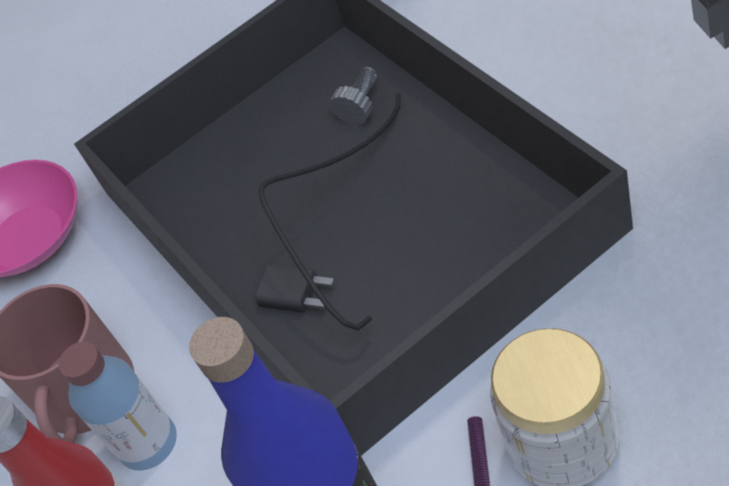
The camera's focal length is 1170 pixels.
Of the mug at pixel <41, 347> and the bolt at pixel <478, 451>, the one with the larger depth is the mug.
Of the bottle at pixel <117, 407> and the spot at pixel <287, 131>, the one with the larger depth is the spot at pixel <287, 131>.
Of the spot at pixel <419, 476> and the spot at pixel <322, 127>, the one with the larger depth is the spot at pixel <322, 127>.
